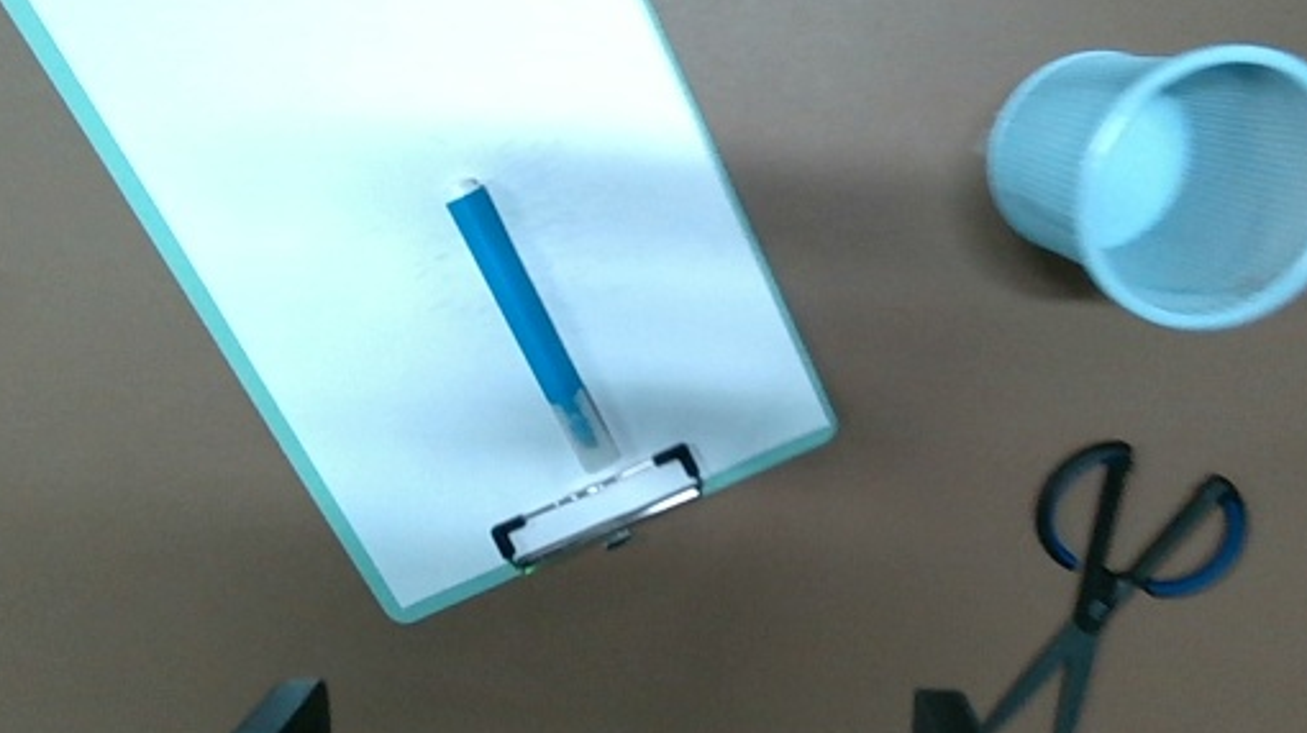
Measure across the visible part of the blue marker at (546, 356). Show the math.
True size ≈ 13.1 cm
Edges: (461, 187), (601, 464)
Size in pixels = √((601 - 461)² + (464 - 187)²) = 310 px
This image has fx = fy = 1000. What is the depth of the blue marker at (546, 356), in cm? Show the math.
Depth = focal length × true size / size in pixels = 1000 × 13.1 / 310 = 42.3 cm
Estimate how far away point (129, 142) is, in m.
0.391
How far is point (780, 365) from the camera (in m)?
0.423
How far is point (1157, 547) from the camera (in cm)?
45.3
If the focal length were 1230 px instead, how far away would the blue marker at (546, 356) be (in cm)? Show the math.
Depth = focal length × true size / size in pixels = 1230 × 13.1 / 310 = 52.0 cm
